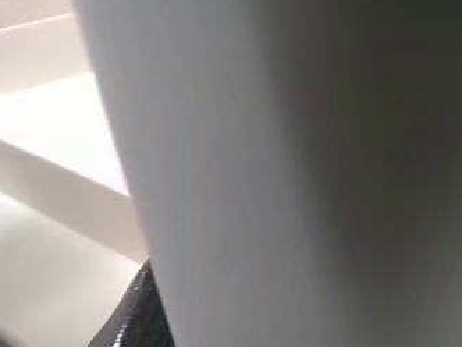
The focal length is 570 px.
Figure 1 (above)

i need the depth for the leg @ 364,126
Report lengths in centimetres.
4.6
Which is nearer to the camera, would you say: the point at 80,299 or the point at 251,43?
point at 251,43
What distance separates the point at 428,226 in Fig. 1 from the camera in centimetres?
5.0
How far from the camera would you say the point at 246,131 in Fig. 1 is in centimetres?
5.0
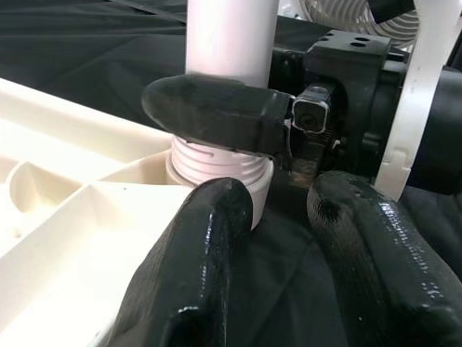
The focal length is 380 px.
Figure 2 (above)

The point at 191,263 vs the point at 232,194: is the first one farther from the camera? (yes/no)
No.
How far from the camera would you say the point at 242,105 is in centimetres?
12.3
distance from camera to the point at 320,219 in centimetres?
8.9
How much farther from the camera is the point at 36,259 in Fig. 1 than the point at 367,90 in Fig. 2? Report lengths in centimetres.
6.9
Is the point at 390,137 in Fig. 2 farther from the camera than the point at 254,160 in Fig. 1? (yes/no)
Yes.
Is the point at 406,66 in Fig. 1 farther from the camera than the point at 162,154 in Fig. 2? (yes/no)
No.
